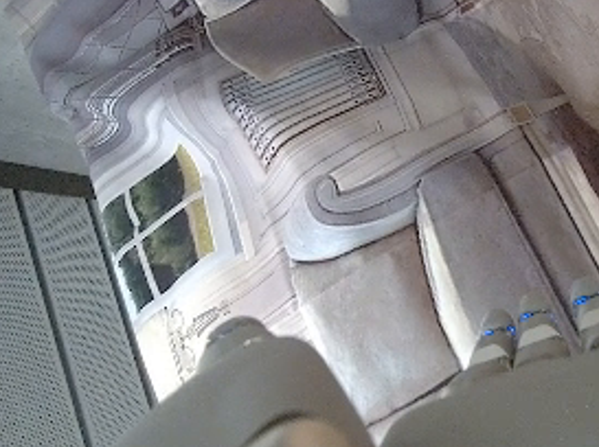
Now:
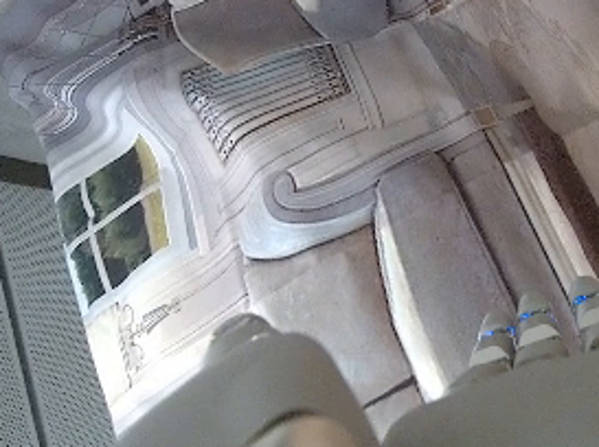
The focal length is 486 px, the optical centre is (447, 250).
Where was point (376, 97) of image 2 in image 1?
[412, 99]
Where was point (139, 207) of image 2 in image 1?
[183, 214]
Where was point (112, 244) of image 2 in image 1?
[159, 251]
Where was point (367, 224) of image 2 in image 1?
[410, 224]
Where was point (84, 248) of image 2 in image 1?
[131, 256]
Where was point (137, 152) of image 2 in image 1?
[178, 161]
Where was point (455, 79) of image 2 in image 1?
[489, 78]
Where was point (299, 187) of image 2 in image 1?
[342, 190]
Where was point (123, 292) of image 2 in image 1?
[172, 297]
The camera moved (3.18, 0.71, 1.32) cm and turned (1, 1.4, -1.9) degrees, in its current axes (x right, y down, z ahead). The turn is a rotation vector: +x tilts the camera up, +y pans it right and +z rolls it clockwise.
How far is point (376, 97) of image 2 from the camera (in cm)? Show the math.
Same point in image 1: (412, 99)
Lens distortion: small, but non-square pixels can throw off triangulation
Depth by eye ≈ 56.2 cm
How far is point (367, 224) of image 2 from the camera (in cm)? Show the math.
Same point in image 1: (410, 224)
Lens distortion: small
With the camera's turn undone = (410, 224) rotated by (-1, -1.4, 1.9) degrees = (399, 231)
Disparity in x = 399 - 367 = 32 px
Pixels from centre = 399 - 447 = -48 px
Depth = (focal length · move right - pixels from centre · move ahead) / disparity = (486 · 3.18 - (-48) · 1.32) / 32 = (1545.48 - (-63.36)) / 32 = 1608.84 / 32 = 50.3 cm
